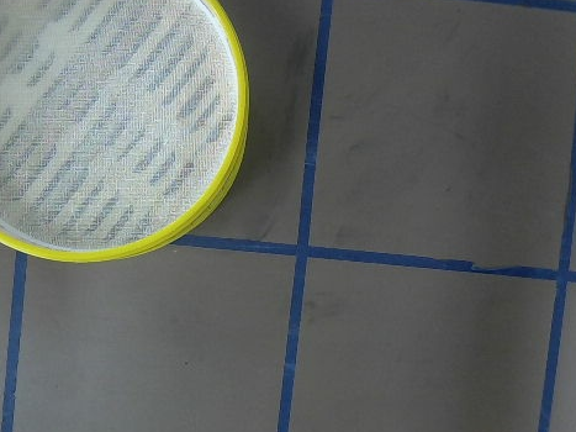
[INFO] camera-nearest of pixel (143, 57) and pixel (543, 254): pixel (143, 57)
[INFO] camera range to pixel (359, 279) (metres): 0.509
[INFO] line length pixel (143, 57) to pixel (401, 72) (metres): 0.227
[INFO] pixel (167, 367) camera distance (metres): 0.497
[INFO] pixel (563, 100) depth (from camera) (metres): 0.521
